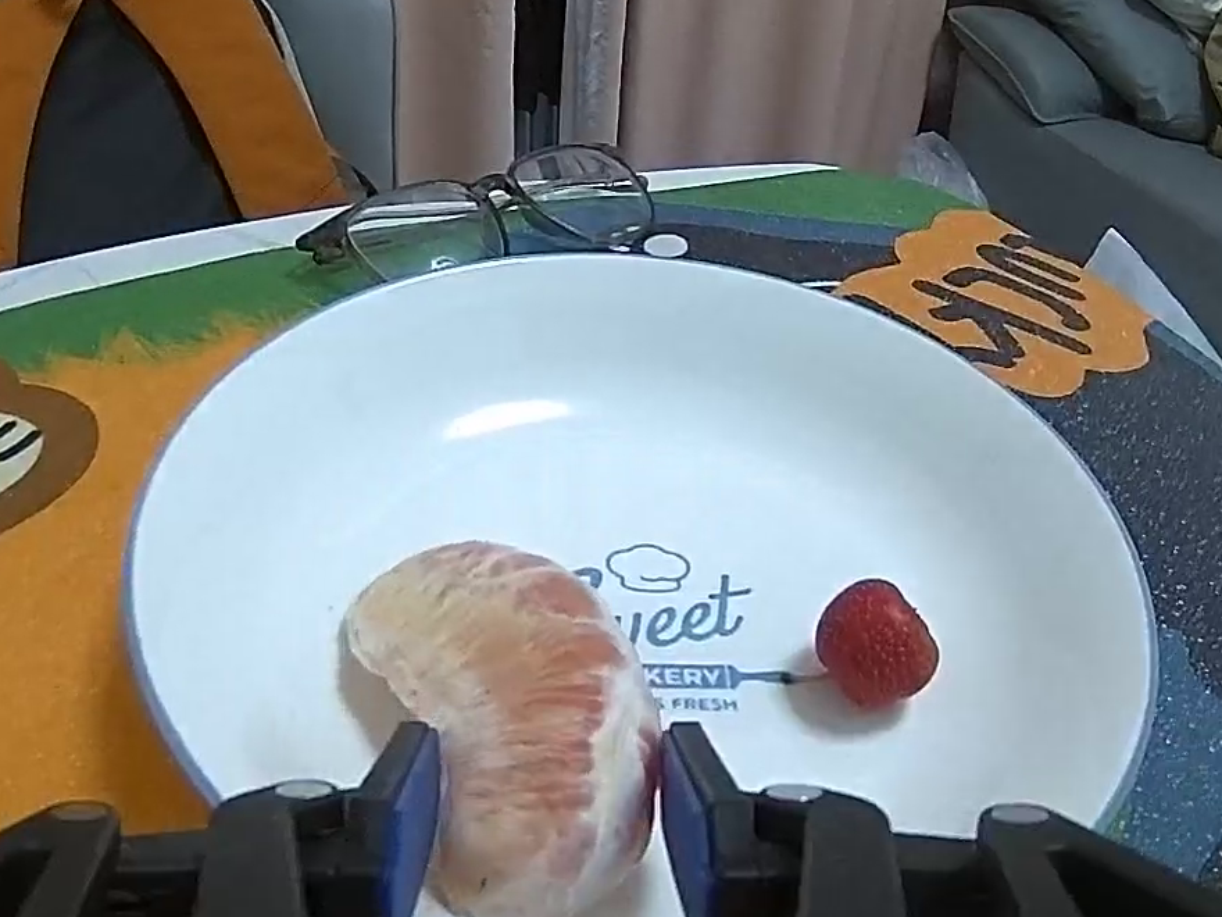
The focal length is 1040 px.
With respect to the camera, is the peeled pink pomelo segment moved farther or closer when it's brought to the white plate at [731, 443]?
Farther

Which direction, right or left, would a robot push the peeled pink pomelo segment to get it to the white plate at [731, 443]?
Right

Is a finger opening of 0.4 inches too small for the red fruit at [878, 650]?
Yes

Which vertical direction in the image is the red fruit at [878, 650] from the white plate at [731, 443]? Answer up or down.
Down

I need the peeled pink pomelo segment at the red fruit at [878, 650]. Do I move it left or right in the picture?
Right

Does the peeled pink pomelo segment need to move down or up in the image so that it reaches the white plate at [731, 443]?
Up

